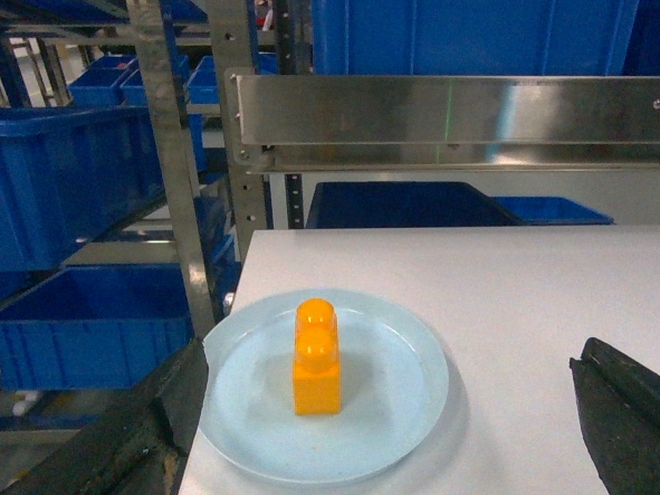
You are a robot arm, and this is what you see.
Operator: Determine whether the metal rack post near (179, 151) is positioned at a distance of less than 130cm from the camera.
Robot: Yes
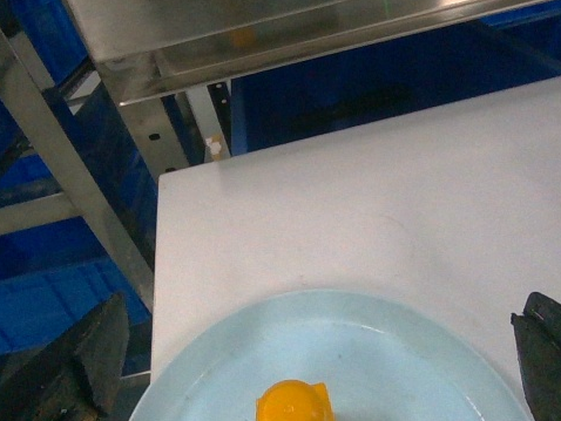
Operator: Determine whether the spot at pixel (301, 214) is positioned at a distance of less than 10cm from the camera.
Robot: No
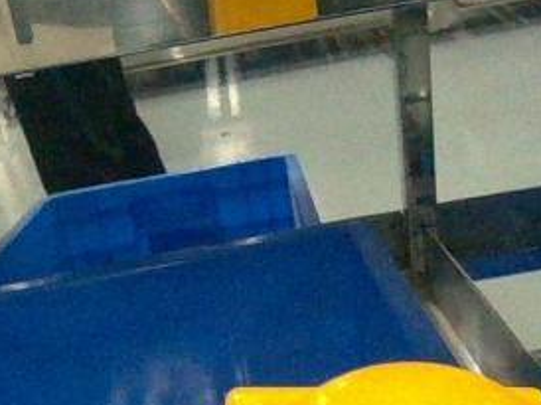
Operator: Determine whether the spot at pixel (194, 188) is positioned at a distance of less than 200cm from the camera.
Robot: Yes
